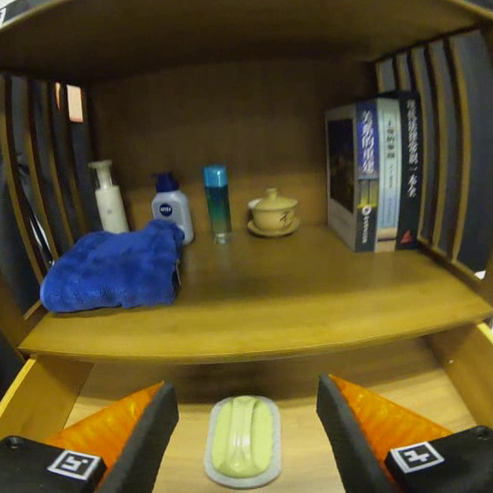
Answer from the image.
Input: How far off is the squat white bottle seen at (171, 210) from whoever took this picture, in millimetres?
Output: The squat white bottle seen at (171, 210) sits about 487mm away.
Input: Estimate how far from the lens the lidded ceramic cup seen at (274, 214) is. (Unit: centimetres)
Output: About 48cm from the camera.
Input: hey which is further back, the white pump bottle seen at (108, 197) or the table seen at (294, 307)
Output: The white pump bottle, I'd say.
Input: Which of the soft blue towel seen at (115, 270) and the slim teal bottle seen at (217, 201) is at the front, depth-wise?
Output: The soft blue towel is closer.
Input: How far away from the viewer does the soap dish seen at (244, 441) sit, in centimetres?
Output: Somewhere near 24cm.
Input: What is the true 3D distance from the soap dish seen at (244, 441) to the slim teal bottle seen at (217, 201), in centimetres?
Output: Looks like 39cm.
